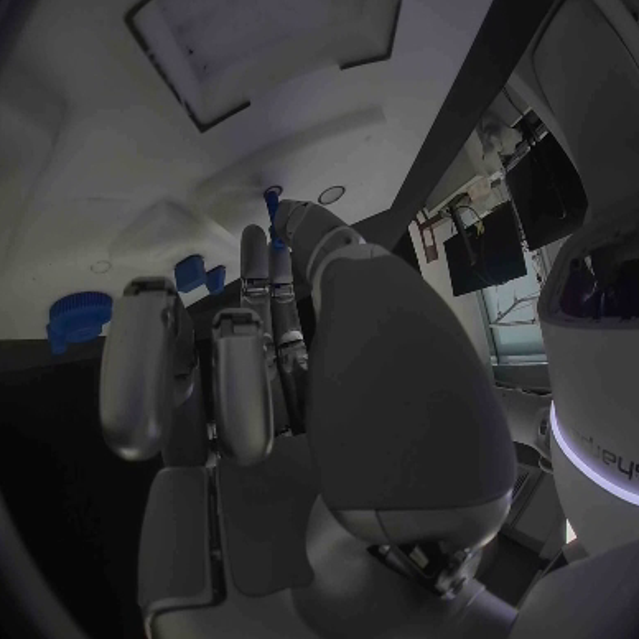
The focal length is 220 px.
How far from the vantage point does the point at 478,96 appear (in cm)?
10.1

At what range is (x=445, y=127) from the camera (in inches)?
5.11

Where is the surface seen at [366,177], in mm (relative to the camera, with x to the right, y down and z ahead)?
(37, -90, 158)

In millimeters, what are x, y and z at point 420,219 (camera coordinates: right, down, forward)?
(1306, -1022, 2553)

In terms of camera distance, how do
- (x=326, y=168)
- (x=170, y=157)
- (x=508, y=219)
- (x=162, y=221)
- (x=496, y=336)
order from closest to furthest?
1. (x=170, y=157)
2. (x=162, y=221)
3. (x=326, y=168)
4. (x=508, y=219)
5. (x=496, y=336)

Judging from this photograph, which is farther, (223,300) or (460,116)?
(223,300)

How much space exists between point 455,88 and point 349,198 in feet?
0.364

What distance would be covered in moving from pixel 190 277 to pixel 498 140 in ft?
3.810

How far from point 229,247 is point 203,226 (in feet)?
0.137

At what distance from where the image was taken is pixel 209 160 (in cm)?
8.8

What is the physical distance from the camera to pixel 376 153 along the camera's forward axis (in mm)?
132

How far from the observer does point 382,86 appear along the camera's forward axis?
8.2 centimetres

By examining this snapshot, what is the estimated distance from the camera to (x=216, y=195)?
10.8 cm

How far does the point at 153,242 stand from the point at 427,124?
0.196m

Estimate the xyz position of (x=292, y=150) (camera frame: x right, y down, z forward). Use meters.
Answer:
(-0.014, -0.069, 0.099)

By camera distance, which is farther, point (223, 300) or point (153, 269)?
point (223, 300)

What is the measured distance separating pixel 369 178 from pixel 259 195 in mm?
93

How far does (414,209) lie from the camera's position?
12.10 inches

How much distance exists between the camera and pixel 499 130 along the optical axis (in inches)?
23.78

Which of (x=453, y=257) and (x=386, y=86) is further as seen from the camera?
(x=453, y=257)

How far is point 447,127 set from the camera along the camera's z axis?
13.0cm

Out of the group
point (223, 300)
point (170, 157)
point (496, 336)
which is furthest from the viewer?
point (496, 336)

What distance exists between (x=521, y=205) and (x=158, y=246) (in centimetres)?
128.0
